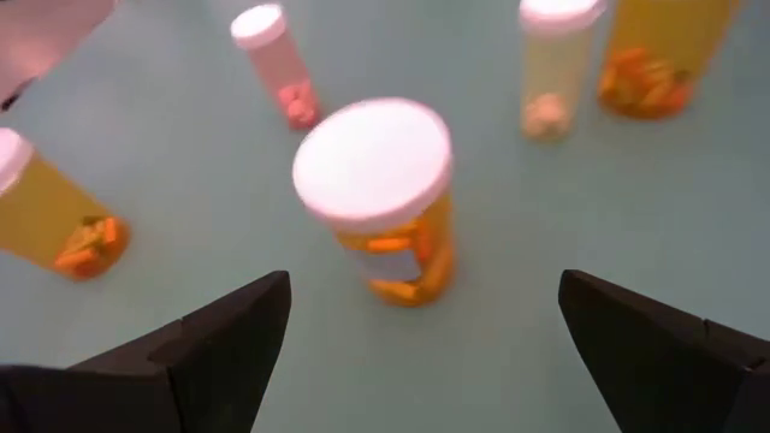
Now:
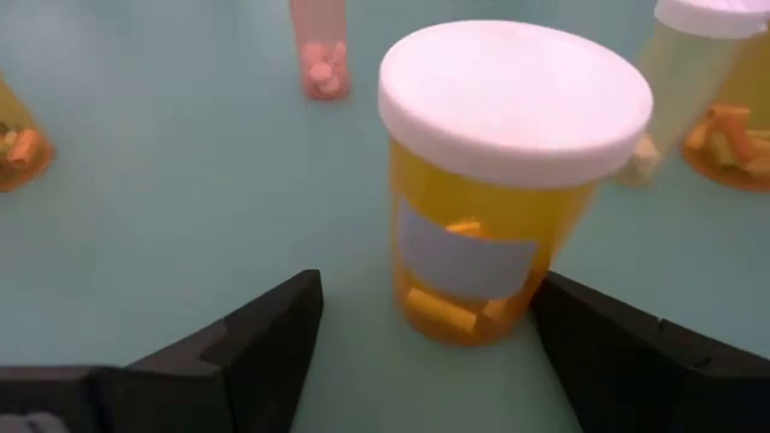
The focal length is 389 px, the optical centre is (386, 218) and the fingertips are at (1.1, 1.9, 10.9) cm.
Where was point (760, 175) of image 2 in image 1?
[653, 107]
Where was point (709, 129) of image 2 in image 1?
[615, 73]
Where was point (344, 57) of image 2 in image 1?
[310, 90]
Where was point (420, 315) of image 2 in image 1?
[381, 291]
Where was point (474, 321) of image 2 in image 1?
[413, 291]
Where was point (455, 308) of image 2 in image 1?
[400, 284]
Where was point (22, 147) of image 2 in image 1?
[110, 231]
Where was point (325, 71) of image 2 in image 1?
[299, 106]
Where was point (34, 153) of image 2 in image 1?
[118, 232]
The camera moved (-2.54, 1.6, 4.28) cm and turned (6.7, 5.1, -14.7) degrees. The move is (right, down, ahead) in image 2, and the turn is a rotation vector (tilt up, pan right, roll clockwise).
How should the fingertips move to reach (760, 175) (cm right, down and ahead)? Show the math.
Same point in image 1: (653, 107)
Lens distortion: small
With the camera's turn undone = (653, 107) rotated by (-6.7, -5.1, 14.7) degrees = (614, 220)
Parallax in x = 614 − 760 = -146 px
Pixels from centre = 614 − 386 = 228 px
Depth = (focal length × move right − pixels from centre × move ahead) / parallax = (389 × (-2.54) − 228 × 4.28) / (-146) = (-988.06 − 975.84) / (-146) = -1963.9 / (-146) = 13.5 cm
Right of the camera = (x − centre x) × depth / focal length = (760 − 386) × 13.5 / 389 = 13.0 cm
Down from the camera = (y − centre y) × depth / focal length = (175 − 218) × 13.5 / 389 = -1.5 cm
From the fingertips = (right, down, depth) − fingertips = (13.0, -1.5, 13.5) − (1.1, 1.9, 10.9) = (11.9, -3.4, 2.6) cm
Between the fingers? no
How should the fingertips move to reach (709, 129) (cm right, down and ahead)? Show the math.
Same point in image 1: (615, 73)
Lens distortion: small
With the camera's turn undone = (615, 73) rotated by (-6.7, -5.1, 14.7) degrees = (587, 181)
Parallax in x = 587 − 709 = -122 px
Pixels from centre = 587 − 386 = 201 px
Depth = (focal length × move right − pixels from centre × move ahead) / parallax = (389 × (-2.54) − 201 × 4.28) / (-122) = (-988.06 − 860.28) / (-122) = -1848.34 / (-122) = 15.2 cm
Right of the camera ≈ 12.8 cm
Down from the camera ≈ -3.5 cm
From the fingertips = (right, down, depth) − fingertips = (12.8, -3.5, 15.2) − (1.1, 1.9, 10.9) = (11.7, -5.4, 4.3) cm
Between the fingers? no
